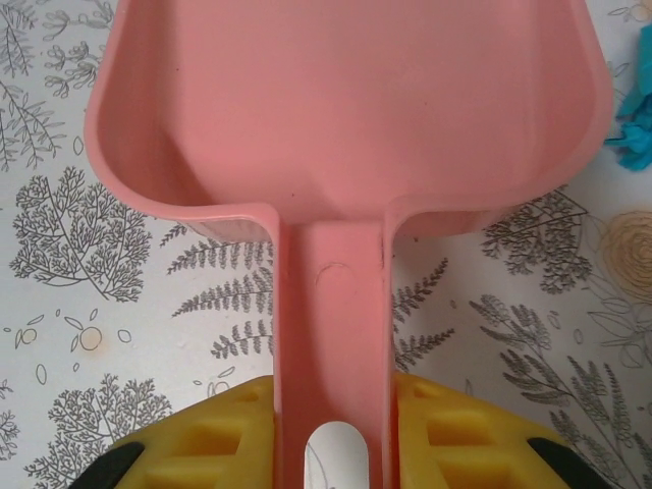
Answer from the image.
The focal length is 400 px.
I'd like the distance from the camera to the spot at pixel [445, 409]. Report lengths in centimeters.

It's 7.5 centimeters away.

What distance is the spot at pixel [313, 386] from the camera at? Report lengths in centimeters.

It's about 8.5 centimeters away.

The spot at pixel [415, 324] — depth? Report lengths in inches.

Around 6.2 inches.

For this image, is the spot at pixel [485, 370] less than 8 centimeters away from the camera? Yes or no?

No

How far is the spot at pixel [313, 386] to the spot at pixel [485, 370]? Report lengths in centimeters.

Approximately 9.3 centimeters.

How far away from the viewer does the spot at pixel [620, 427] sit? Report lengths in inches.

Somewhere near 5.7 inches.

